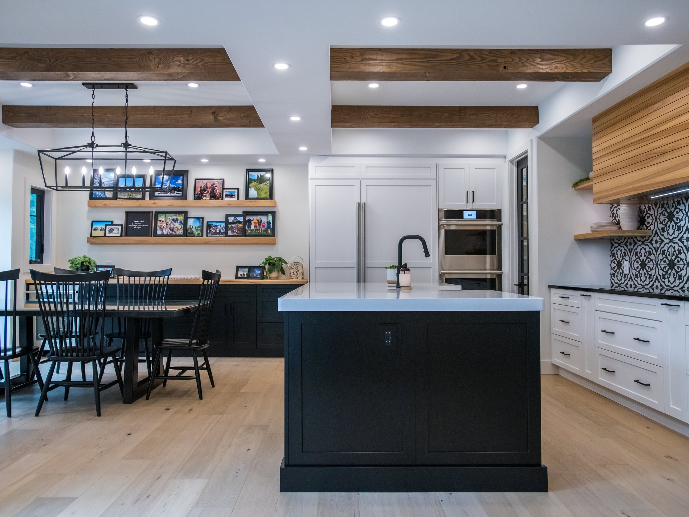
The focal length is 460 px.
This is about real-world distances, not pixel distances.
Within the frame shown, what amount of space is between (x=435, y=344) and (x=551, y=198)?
116 inches

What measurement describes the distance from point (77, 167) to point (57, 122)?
1.56 metres

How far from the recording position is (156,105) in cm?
456

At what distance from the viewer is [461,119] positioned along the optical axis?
4.66 m

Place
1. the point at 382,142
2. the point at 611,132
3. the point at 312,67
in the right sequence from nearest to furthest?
the point at 312,67
the point at 611,132
the point at 382,142

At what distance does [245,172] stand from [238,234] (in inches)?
32.3

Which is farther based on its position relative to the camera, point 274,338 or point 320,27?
point 274,338

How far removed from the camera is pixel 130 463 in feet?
7.96

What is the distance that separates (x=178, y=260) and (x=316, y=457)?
4373 millimetres

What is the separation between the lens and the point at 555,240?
14.9 ft

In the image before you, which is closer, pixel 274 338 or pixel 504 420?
pixel 504 420

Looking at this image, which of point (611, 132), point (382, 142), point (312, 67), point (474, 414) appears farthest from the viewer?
point (382, 142)

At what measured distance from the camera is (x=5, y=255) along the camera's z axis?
5008 mm

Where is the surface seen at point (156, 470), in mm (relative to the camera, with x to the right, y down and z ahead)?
(-970, 1087, 2354)

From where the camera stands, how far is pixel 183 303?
3.88m

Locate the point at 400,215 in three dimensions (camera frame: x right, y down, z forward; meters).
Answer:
(0.64, -0.49, 5.34)

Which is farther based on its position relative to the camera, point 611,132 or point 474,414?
point 611,132

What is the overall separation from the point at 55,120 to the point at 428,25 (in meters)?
3.92

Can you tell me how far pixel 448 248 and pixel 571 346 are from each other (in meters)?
1.65

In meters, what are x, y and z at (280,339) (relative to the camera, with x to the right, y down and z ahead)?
(-0.75, 0.94, 5.38)

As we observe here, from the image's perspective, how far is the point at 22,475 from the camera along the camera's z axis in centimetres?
226

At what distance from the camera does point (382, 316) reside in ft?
7.24

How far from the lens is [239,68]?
2.93 meters
